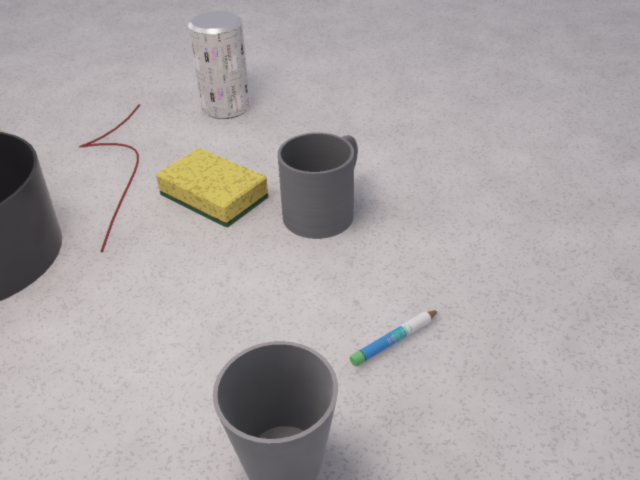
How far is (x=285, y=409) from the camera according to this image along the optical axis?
492 millimetres

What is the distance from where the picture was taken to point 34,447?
49.7cm

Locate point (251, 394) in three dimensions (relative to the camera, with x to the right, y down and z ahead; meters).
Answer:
(-0.049, 0.110, 0.473)

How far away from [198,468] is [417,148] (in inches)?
18.63

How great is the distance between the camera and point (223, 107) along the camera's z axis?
85.6cm

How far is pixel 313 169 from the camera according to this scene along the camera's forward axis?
70.9 cm

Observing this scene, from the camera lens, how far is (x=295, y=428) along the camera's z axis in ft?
1.637

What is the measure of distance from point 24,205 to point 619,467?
53.4 centimetres

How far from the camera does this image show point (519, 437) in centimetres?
49.3

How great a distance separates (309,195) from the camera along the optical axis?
0.642 m

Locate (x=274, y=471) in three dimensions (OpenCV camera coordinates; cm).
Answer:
(-3.0, 15.1, 43.1)

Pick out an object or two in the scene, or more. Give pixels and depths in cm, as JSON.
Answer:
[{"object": "mug", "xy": [317, 192], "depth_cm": 63.9}, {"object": "cup", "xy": [277, 409], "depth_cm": 49.1}]

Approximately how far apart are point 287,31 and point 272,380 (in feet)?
2.485

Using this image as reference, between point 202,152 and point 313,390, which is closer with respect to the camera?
point 313,390

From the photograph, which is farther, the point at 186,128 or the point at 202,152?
the point at 186,128

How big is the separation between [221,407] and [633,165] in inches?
22.60

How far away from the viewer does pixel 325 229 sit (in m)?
0.670
